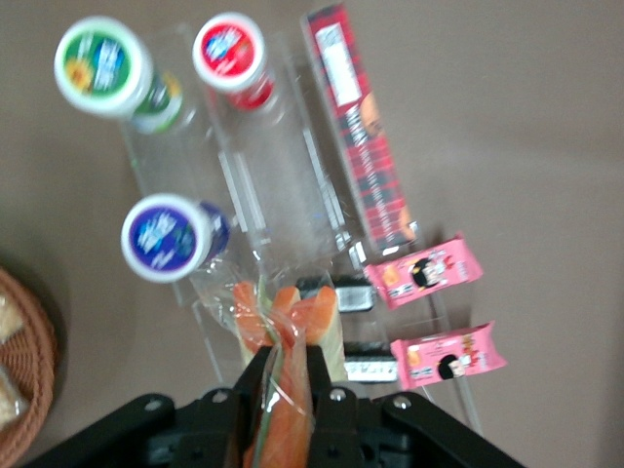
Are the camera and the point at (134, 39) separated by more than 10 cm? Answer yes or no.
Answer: Yes
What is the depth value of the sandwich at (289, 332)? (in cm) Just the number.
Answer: 15.7
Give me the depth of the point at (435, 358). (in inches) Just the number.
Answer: 16.4
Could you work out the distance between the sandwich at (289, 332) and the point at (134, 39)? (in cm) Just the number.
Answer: 20.9
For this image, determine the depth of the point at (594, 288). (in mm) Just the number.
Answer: 487
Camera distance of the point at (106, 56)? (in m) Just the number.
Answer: 0.233
